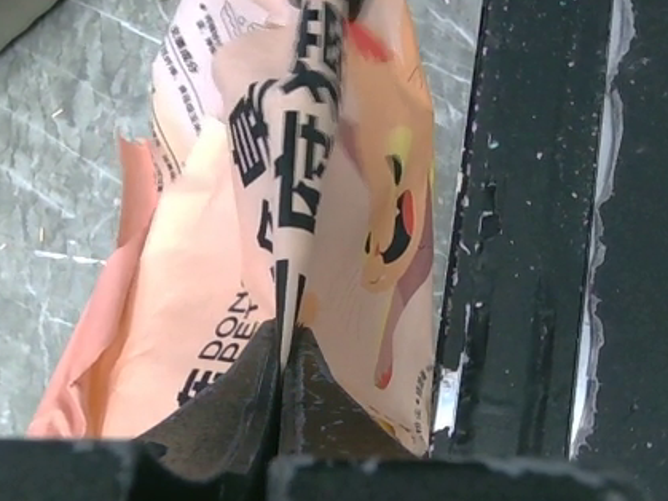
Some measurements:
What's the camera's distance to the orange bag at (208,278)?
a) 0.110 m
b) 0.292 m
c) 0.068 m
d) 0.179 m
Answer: d
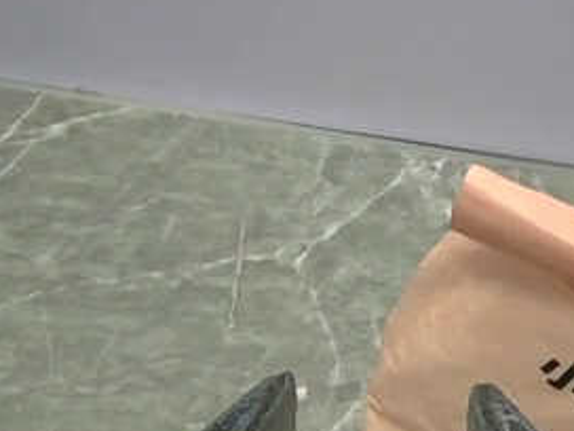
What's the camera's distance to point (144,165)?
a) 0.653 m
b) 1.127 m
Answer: a
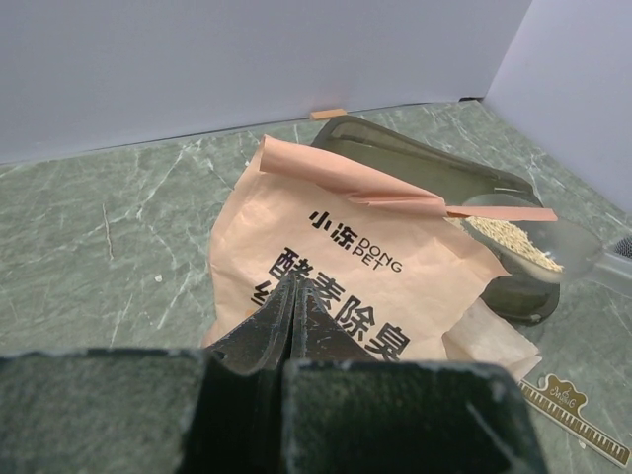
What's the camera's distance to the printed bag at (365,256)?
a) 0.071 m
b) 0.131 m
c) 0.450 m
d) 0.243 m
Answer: d
